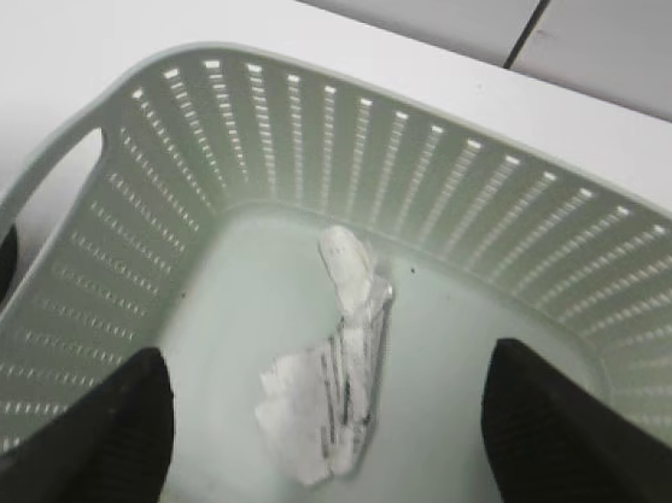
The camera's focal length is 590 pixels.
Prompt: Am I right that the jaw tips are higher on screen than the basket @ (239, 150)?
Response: No.

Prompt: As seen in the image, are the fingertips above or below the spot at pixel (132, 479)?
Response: Above.

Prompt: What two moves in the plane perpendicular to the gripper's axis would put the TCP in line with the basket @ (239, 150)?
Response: Left by 3.1 cm; up by 2.3 cm.

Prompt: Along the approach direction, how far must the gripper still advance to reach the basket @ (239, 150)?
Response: 11.7 cm.

